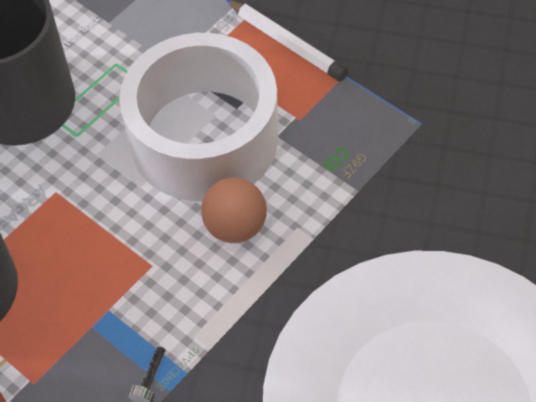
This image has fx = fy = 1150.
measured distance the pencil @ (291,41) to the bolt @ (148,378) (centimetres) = 25.7
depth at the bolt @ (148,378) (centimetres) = 64.8
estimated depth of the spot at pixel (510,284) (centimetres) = 66.8
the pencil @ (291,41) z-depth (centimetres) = 77.3
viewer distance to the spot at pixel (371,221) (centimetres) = 70.9
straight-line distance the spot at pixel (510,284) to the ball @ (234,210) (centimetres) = 16.7
